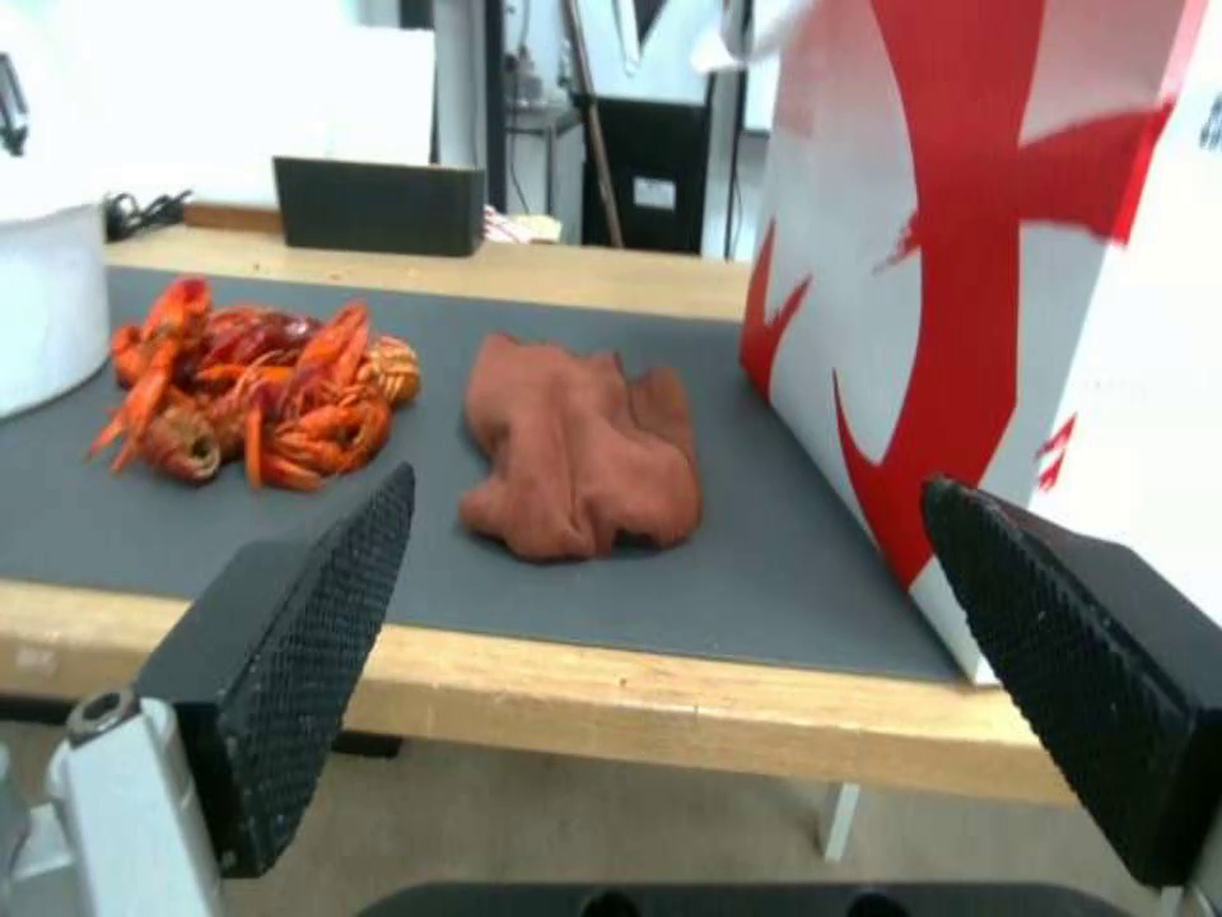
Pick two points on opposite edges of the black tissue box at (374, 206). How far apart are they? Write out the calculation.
True size ≈ 23.8 cm
Opposite edges: (279, 201), (482, 213)
Size in the image = √((482 − 279)² + (213 − 201)²) = 203 px
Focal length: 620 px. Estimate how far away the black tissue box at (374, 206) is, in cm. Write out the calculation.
Distance = focal length × true size / size in the image = 620 × 23.8 / 203 = 72.7 cm
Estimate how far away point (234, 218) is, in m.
0.81
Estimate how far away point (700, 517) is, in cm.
31.4
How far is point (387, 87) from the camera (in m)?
0.77
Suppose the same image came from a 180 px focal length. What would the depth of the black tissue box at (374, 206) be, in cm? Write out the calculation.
Distance = focal length × true size / size in the image = 180 × 23.8 / 203 = 21.1 cm
